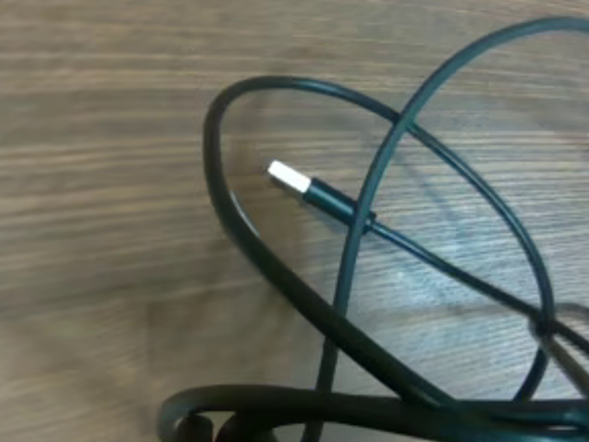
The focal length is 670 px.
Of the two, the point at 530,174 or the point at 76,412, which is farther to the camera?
the point at 530,174

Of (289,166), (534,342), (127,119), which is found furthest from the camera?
(534,342)

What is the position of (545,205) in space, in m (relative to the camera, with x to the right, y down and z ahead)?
(0.098, -0.006, 0.272)

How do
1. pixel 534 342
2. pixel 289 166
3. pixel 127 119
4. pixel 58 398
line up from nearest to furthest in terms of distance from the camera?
1. pixel 58 398
2. pixel 127 119
3. pixel 289 166
4. pixel 534 342

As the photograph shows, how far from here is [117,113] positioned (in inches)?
7.25

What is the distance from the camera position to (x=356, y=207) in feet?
0.718

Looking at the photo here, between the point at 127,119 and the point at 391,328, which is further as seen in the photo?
the point at 391,328

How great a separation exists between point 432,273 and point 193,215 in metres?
0.091

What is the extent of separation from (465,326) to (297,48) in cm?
11.3

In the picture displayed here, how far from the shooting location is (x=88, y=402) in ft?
0.555

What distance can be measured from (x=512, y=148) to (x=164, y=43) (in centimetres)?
14.4

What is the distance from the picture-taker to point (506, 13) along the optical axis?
27.7cm

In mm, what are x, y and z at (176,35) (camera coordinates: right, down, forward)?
(-36, -56, 197)

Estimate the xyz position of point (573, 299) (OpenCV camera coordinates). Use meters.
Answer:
(0.109, 0.031, 0.273)

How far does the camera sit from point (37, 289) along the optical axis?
0.166 metres

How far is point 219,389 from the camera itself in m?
0.160

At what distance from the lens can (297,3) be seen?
0.222 meters

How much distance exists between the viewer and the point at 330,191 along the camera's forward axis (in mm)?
216

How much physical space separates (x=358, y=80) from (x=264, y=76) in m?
0.037

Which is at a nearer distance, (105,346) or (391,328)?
(105,346)

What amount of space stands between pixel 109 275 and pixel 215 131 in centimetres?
5.4

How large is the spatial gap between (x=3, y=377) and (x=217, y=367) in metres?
0.059

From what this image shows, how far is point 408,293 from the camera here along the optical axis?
230 mm
